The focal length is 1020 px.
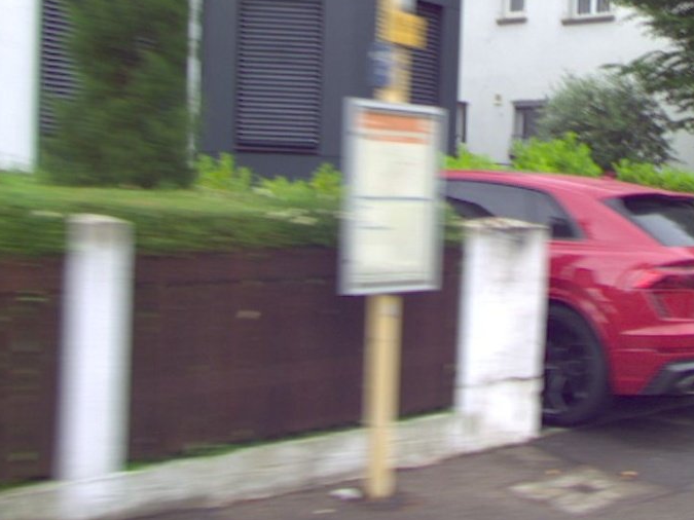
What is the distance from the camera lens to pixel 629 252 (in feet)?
20.8

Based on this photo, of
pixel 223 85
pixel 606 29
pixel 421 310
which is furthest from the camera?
pixel 606 29

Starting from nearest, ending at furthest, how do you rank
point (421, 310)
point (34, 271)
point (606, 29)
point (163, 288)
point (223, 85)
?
point (34, 271), point (163, 288), point (421, 310), point (223, 85), point (606, 29)

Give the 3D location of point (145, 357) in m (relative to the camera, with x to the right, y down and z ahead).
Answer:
(-0.91, 0.43, 4.78)

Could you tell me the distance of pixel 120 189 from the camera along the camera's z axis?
4.87 metres

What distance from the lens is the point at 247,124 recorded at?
44.4 feet

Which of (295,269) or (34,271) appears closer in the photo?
(34,271)

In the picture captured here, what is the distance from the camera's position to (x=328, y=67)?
13.4 meters

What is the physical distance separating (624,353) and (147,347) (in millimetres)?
3107

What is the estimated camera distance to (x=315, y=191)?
5384 millimetres

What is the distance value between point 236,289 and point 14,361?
3.48 feet

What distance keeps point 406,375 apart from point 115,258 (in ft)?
6.63

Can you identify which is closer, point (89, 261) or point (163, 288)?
point (89, 261)

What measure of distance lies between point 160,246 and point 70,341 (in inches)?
21.8

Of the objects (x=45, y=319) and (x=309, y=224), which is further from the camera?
(x=309, y=224)

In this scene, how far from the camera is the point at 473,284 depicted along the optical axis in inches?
229

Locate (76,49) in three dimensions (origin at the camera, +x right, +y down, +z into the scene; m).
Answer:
(-1.53, -1.15, 5.93)

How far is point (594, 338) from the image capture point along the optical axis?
6.36 metres

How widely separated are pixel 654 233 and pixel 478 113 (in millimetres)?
18725

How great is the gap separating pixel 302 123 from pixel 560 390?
751cm

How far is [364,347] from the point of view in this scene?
529 cm

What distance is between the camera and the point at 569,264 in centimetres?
655

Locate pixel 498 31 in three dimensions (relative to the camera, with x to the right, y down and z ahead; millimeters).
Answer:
(3689, -5345, 24401)
